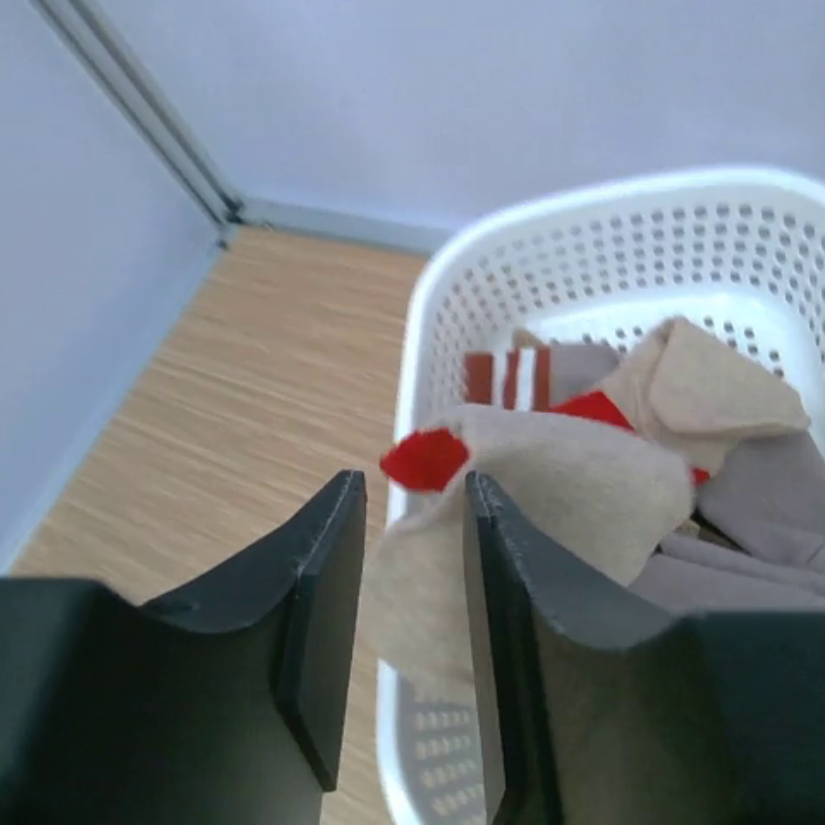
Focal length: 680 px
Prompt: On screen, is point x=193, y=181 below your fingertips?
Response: no

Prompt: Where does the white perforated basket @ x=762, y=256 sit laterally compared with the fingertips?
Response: right by 19 cm

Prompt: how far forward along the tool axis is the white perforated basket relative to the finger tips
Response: 23 cm

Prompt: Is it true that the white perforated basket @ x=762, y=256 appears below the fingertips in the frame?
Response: no

